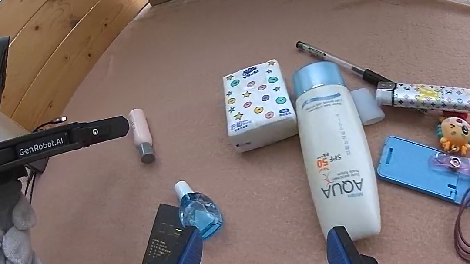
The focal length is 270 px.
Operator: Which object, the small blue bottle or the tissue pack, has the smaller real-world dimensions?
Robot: The small blue bottle
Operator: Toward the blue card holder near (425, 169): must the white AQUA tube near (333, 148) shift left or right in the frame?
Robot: Right
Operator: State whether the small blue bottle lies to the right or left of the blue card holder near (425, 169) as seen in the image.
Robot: Left
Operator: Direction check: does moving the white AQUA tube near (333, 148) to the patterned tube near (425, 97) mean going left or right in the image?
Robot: Right
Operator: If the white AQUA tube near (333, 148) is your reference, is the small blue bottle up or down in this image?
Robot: Down
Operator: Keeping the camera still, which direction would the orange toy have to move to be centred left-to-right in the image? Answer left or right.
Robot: Left
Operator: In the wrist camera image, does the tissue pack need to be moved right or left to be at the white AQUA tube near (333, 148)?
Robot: Right
